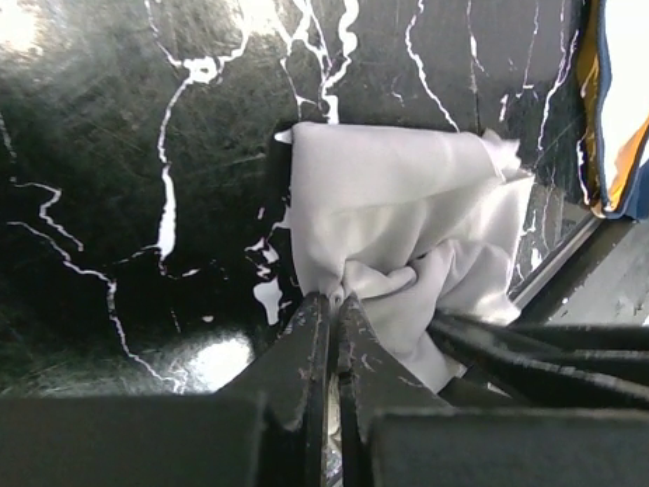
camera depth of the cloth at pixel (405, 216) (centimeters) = 15.3
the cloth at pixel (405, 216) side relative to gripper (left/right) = right
